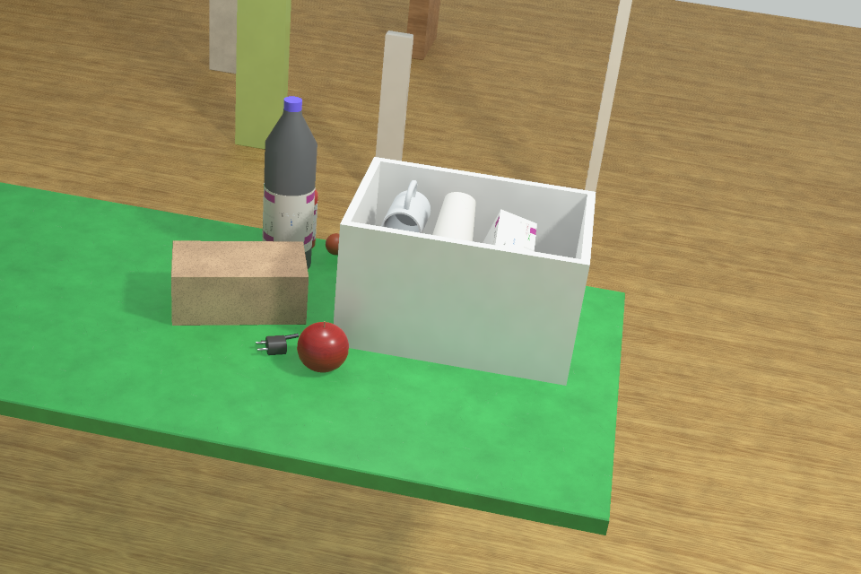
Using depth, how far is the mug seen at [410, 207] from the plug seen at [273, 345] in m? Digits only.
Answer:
0.31
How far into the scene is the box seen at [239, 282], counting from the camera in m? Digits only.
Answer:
1.83
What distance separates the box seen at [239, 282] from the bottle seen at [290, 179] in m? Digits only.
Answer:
0.21
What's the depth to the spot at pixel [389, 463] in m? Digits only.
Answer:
1.61
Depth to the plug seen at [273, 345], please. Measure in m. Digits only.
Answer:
1.80
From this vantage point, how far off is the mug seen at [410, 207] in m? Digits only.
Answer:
1.86
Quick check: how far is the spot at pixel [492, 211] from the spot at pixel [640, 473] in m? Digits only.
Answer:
0.95
